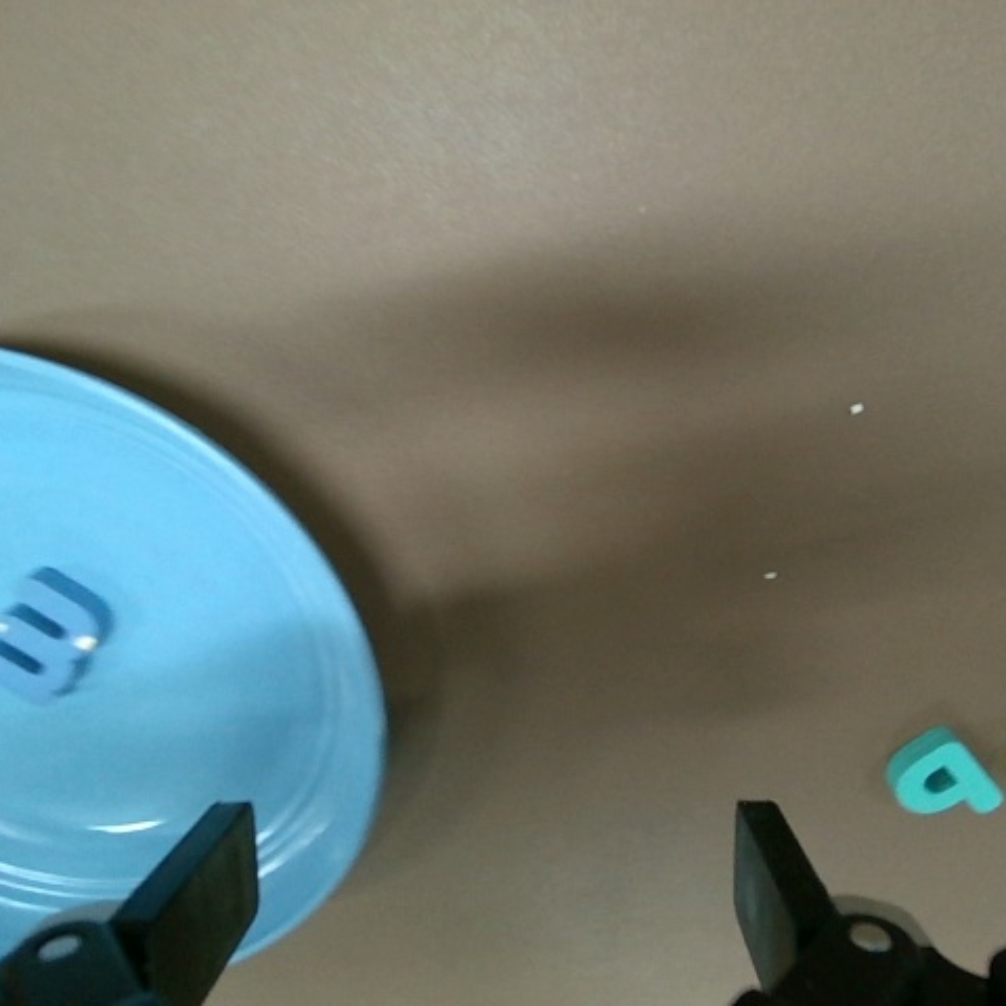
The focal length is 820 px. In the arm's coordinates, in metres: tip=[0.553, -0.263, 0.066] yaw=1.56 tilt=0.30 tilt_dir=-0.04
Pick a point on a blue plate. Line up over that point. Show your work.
Blue plate: at (116, 640)
Where the gripper would land: (514, 635)
Gap right in the picture ≈ -0.110 m
Gap up in the picture ≈ 0.005 m
Picture right, in the arm's axes = (cos(yaw), sin(yaw)) = (cos(1.56), sin(1.56)) = (0.011, 1.000)
Picture up, in the arm's axes = (-sin(yaw), cos(yaw)) = (-1.000, 0.011)
Move = gap right * picture right + gap up * picture up = -0.110 * (0.011, 1.000) + 0.005 * (-1.000, 0.011) = (-0.006, -0.110) m
New position = tip + move = (0.553, -0.263) + (-0.006, -0.110) = (0.547, -0.373) m
Distance to move = sqrt((-0.006)^2 + (-0.110)^2) = 0.110 m
Lined up already (within 0.02 m)? 0.110 >= 0.02, so no
